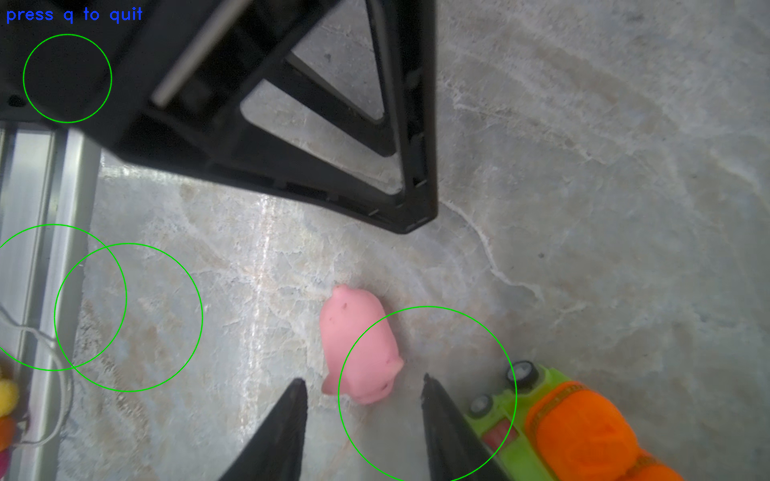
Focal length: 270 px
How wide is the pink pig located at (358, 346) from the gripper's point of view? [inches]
1.2
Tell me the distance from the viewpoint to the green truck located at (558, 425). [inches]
3.6
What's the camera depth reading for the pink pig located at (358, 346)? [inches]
4.2
